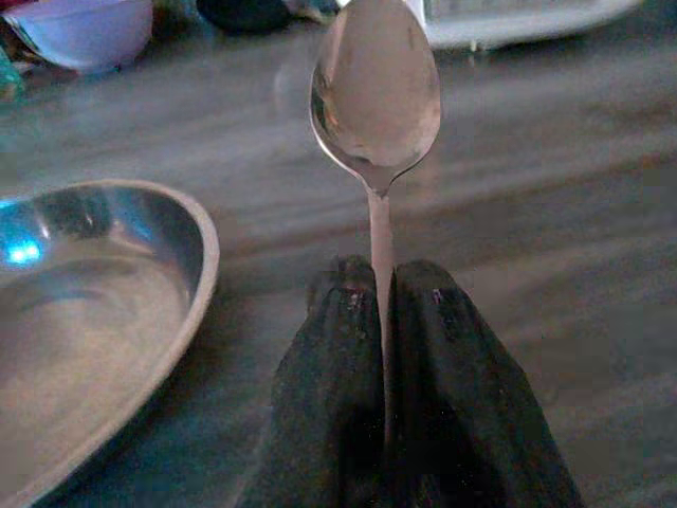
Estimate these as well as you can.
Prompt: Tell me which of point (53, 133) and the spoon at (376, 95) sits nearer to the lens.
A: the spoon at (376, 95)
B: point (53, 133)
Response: A

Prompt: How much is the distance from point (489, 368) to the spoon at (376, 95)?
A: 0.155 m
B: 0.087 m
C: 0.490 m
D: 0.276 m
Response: B

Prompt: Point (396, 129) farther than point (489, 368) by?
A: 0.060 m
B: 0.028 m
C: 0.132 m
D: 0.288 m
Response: A

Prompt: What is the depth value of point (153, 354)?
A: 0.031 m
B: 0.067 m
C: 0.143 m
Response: C

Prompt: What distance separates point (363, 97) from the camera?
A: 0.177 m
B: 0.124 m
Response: B

